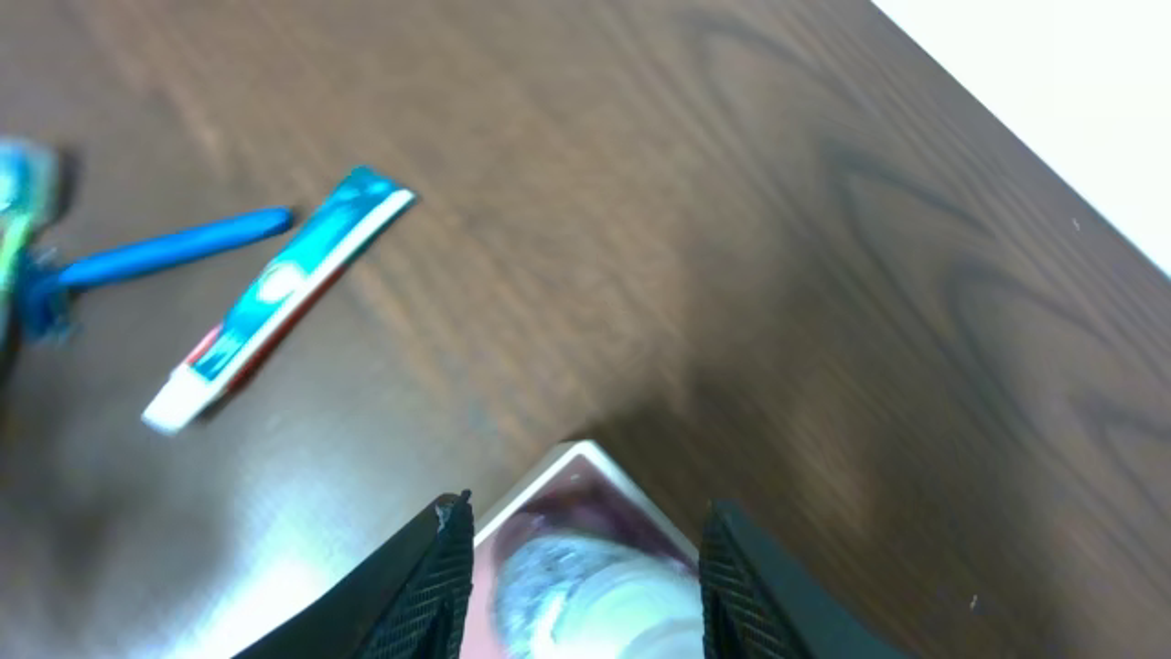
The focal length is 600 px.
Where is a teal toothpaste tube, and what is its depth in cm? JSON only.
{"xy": [368, 200], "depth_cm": 28.4}
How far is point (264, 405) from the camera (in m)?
0.268
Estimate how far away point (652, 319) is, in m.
0.301
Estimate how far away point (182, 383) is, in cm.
24.6
